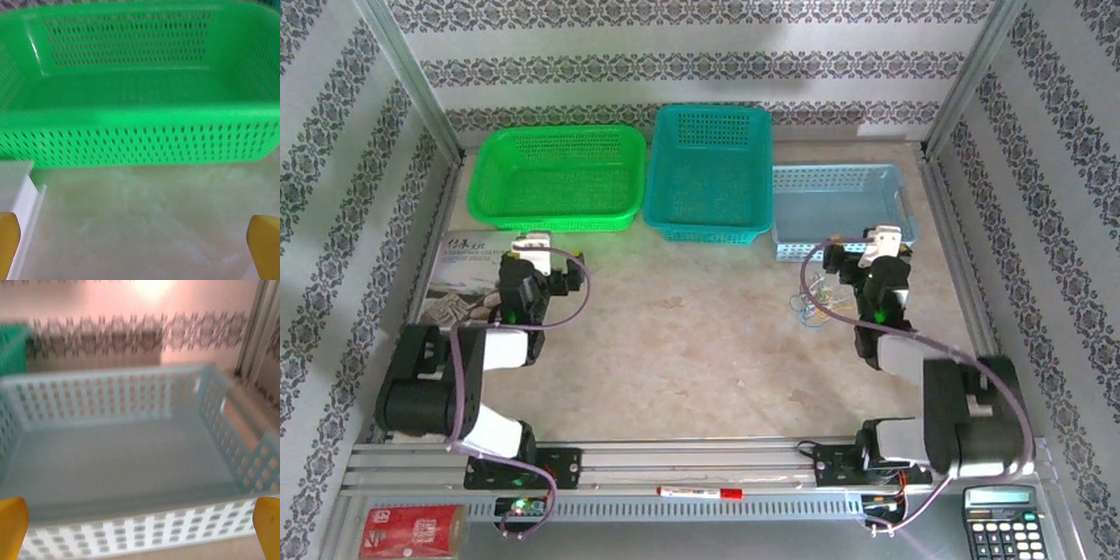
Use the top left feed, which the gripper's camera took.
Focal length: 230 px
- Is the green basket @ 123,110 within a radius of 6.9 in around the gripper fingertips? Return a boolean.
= True
